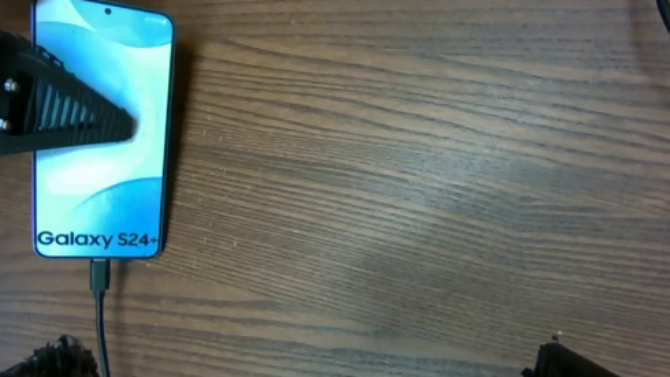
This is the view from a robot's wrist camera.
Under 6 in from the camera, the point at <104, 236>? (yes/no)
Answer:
No
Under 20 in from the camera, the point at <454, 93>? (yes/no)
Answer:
Yes
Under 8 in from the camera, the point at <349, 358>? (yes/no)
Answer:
No
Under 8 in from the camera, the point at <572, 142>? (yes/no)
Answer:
No
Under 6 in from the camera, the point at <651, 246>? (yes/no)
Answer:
No
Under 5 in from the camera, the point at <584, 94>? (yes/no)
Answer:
No
